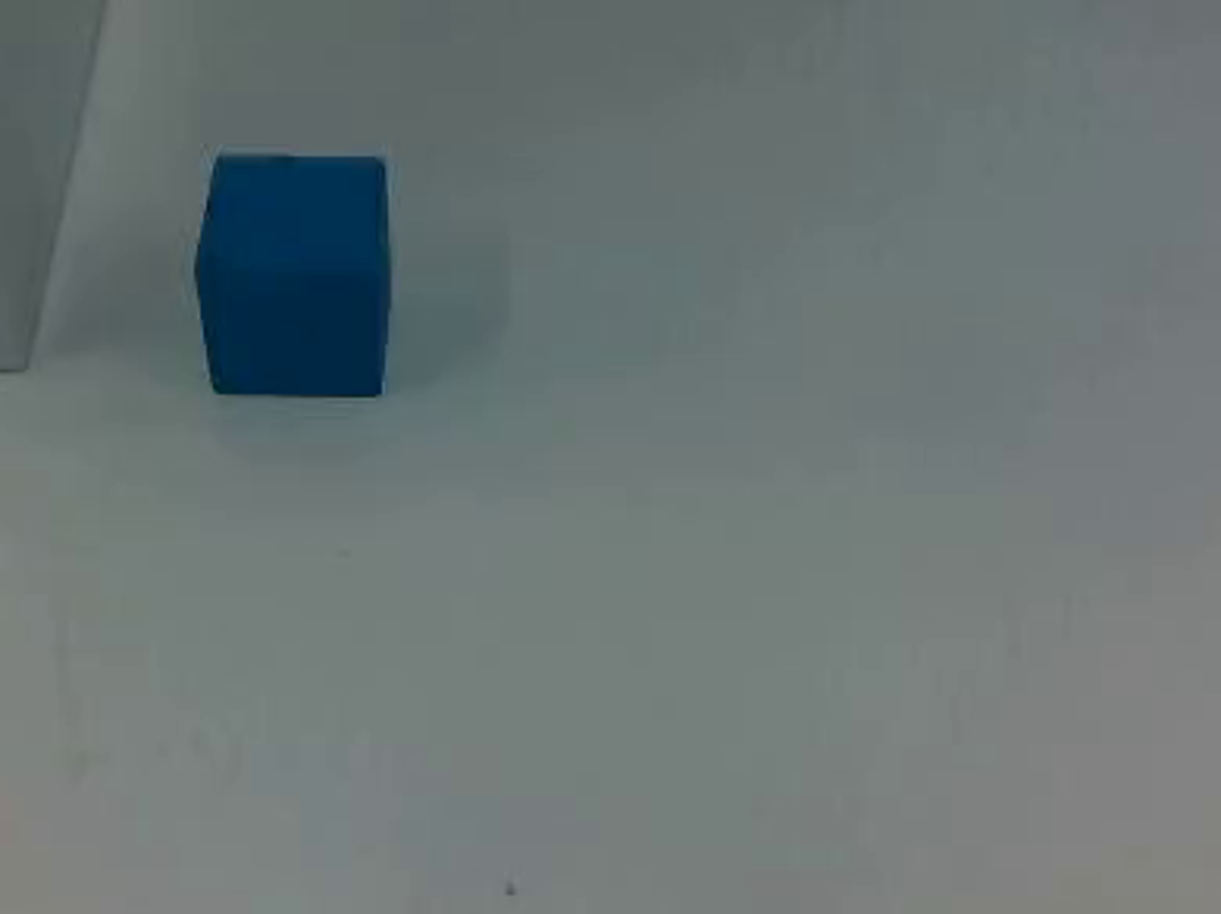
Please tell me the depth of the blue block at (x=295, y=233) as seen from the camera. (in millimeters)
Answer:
About 526 millimeters
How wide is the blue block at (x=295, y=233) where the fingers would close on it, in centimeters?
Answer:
About 5.3 centimeters
